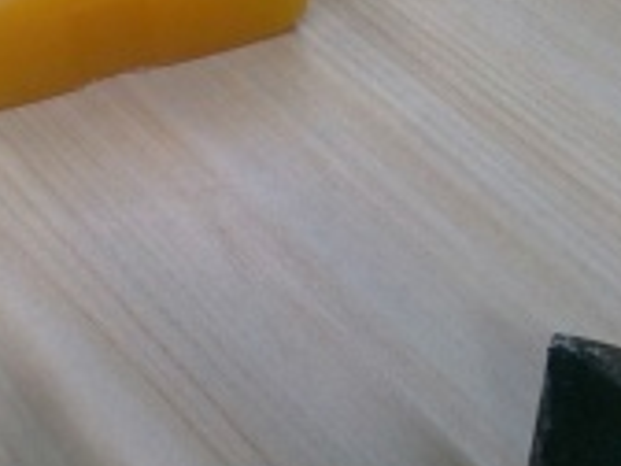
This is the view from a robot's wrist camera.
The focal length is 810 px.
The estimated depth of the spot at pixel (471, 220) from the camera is 0.145 m.
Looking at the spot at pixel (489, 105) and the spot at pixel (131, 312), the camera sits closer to the spot at pixel (131, 312).
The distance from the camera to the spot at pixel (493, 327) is 0.139 m.
